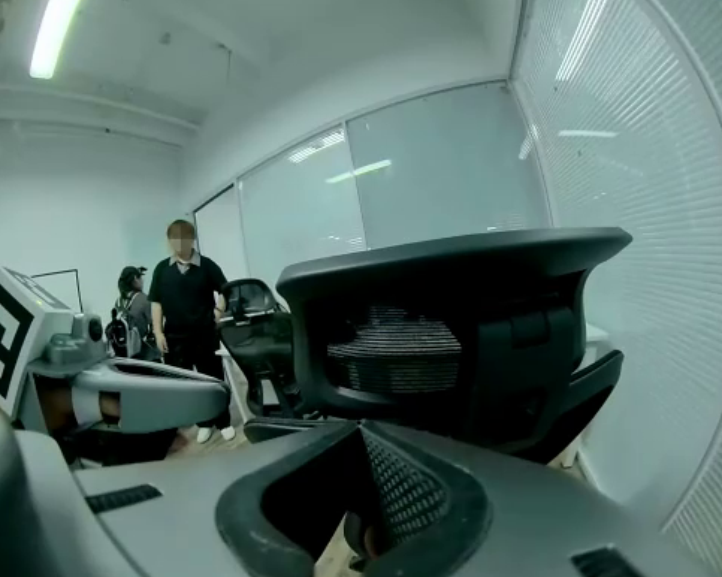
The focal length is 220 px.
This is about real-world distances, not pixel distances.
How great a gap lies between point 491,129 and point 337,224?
134.8 cm

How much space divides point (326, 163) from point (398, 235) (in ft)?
2.935

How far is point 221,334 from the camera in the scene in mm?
1160

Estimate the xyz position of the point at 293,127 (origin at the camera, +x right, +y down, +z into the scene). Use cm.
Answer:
(-63.5, -155.9, 190.9)

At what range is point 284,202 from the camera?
78.61 inches

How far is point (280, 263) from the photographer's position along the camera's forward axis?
6.762ft

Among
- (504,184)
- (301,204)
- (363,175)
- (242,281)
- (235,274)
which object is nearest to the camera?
(242,281)

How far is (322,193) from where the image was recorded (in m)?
1.828

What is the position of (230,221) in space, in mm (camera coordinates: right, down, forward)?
(-1480, -783, 2349)

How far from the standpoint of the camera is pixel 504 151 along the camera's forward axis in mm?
1283

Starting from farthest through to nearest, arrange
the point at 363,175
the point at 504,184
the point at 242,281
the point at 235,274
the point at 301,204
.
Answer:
1. the point at 235,274
2. the point at 301,204
3. the point at 363,175
4. the point at 504,184
5. the point at 242,281

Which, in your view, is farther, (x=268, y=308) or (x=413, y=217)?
(x=413, y=217)

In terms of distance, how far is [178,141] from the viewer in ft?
8.621

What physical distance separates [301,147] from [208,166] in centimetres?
158.4

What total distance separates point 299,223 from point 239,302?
1070mm

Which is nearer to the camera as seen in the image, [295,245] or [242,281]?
[242,281]

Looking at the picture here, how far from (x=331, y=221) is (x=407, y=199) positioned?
63.1cm

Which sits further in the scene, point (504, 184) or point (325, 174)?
point (325, 174)

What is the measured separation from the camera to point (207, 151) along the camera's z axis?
2478 millimetres

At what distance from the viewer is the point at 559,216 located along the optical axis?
43.47 inches

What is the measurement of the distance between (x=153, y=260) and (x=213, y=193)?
1.297 metres

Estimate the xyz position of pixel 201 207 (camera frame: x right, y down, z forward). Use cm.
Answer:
(-211.8, -112.4, 258.4)

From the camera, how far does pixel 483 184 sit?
4.463 feet
